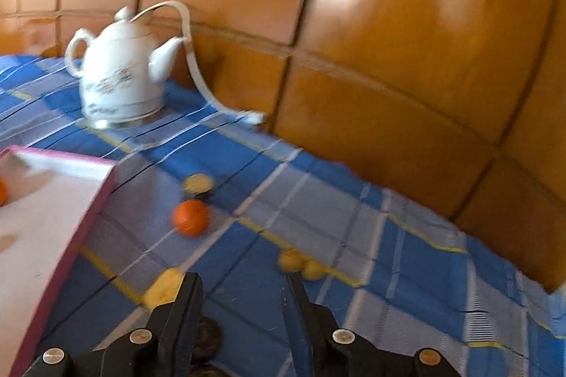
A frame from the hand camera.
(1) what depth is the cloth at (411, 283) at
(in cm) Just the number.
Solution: 32.0
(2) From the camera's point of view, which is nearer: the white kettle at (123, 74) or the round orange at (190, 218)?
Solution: round orange
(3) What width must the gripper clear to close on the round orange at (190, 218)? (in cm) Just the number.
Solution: 4.0
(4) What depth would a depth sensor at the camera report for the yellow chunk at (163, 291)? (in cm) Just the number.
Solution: 23.4
